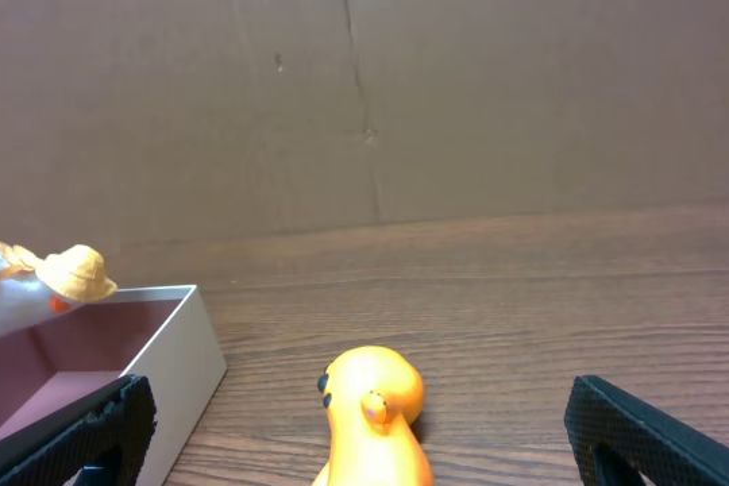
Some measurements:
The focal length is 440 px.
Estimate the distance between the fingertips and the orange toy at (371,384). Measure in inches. 7.5
